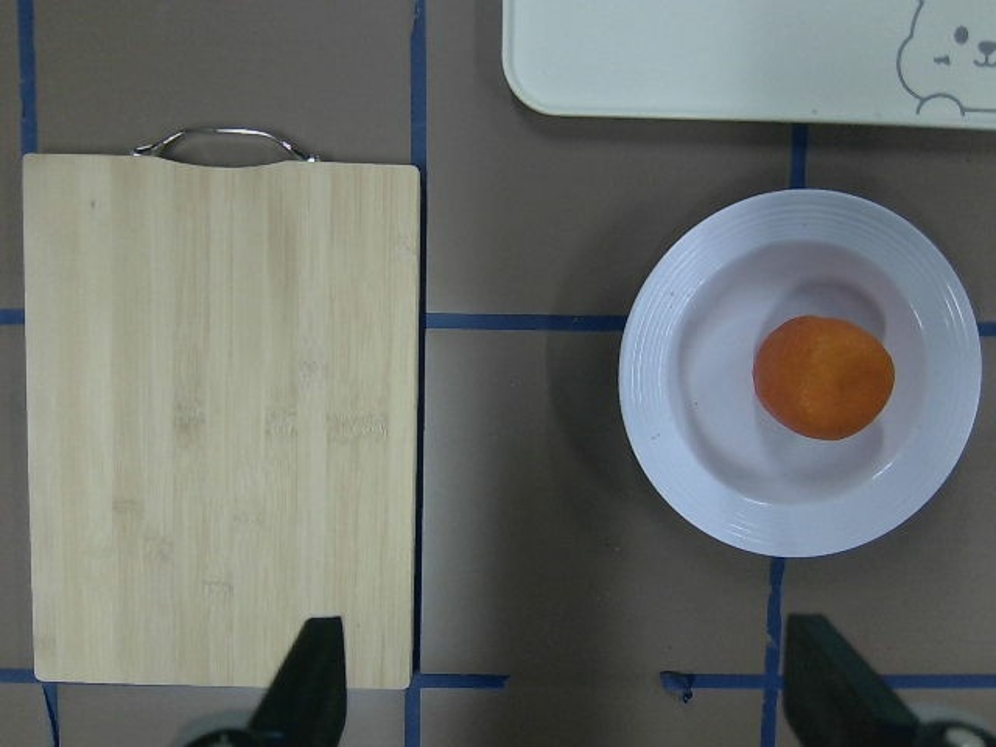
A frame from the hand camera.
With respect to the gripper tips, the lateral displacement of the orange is 0.163 m right.
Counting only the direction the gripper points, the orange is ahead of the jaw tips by 0.241 m.
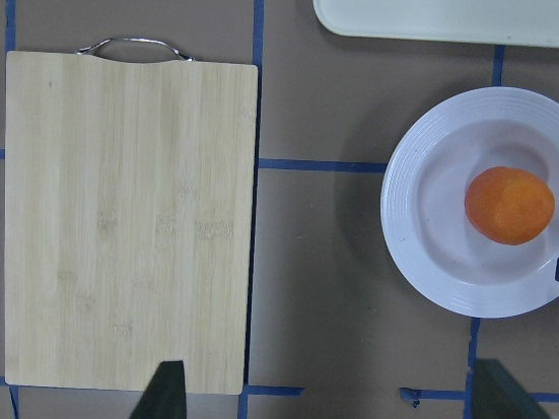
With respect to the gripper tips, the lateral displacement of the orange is 0.179 m right.
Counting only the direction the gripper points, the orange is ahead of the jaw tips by 0.256 m.
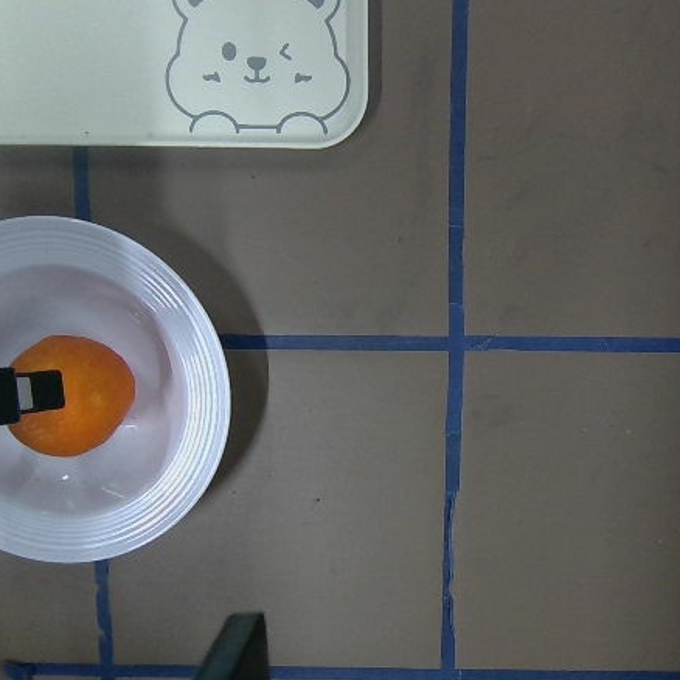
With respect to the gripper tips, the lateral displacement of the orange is 0.209 m left.
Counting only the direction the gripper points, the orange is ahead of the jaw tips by 0.274 m.
